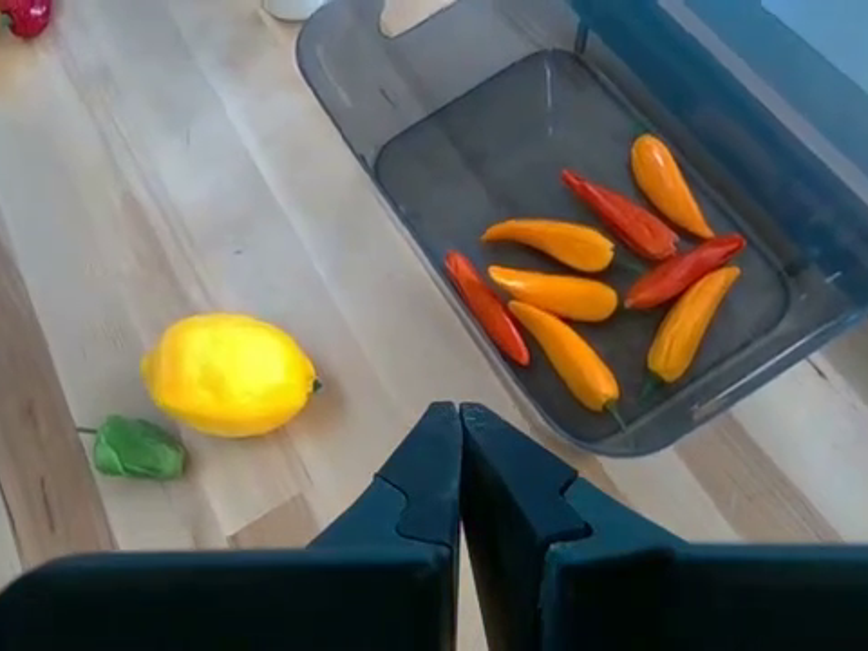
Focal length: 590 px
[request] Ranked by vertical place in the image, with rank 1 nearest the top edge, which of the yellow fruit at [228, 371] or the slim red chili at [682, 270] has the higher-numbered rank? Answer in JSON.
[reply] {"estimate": "the yellow fruit"}
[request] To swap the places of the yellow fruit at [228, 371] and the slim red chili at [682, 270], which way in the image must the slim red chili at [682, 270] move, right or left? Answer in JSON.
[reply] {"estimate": "left"}
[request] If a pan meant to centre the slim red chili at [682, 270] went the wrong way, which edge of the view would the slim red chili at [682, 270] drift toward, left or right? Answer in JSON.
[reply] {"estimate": "right"}
